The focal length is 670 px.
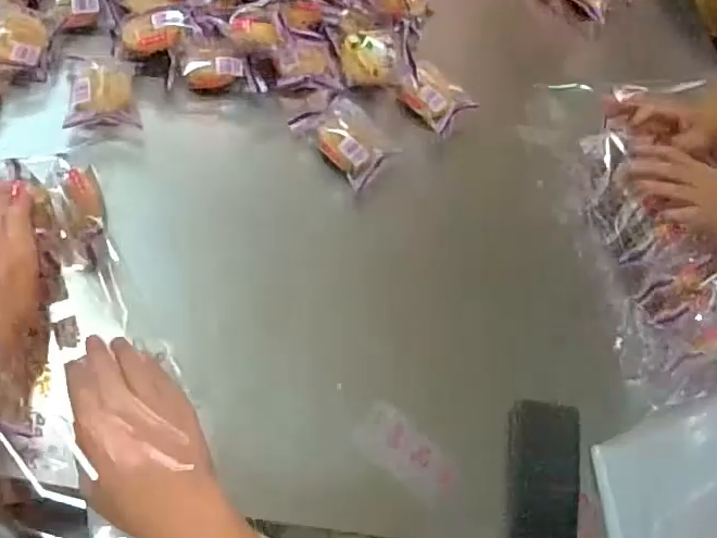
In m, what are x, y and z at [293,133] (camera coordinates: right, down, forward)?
(-0.059, -0.133, 0.653)

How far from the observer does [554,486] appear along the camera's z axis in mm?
610

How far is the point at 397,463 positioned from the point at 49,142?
42.6 centimetres

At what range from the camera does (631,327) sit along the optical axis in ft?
2.372

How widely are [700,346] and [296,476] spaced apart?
49.6cm

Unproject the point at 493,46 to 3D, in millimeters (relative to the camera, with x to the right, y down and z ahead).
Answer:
(205, -310, 891)

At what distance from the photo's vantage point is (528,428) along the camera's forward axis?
62.1 centimetres

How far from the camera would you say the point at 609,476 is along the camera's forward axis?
0.632 m

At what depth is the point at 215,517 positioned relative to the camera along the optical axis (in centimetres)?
37.9

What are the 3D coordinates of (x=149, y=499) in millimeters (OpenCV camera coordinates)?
(-124, 139, 373)

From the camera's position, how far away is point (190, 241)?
0.582 metres

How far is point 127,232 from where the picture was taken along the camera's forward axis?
1.869 feet

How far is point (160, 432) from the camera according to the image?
0.406m

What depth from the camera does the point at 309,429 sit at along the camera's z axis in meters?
0.550

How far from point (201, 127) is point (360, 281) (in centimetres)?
21.1
